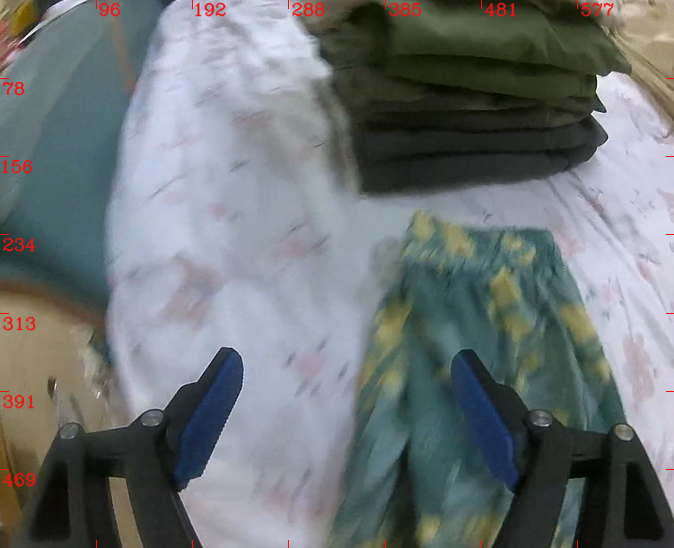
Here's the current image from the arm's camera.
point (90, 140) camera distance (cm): 24.1
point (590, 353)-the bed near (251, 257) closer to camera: point (590, 353)
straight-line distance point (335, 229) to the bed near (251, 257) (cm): 7.5
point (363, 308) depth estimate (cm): 25.0
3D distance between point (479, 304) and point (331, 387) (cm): 12.4
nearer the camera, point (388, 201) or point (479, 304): point (479, 304)
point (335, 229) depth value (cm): 26.9
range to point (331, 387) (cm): 22.8
